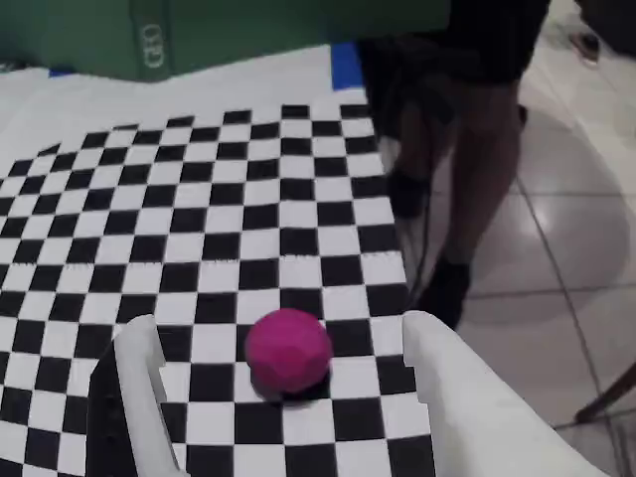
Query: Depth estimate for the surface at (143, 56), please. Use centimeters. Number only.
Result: 36.7
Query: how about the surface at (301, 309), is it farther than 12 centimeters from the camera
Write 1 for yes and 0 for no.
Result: 1
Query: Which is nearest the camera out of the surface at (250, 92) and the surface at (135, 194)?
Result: surface at (135, 194)
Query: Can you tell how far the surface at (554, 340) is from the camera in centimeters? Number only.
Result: 93.7
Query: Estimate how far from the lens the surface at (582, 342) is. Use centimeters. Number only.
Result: 93.2
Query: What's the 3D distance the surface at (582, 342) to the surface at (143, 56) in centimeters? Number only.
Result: 88.5
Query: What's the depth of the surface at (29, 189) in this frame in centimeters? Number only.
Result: 29.3
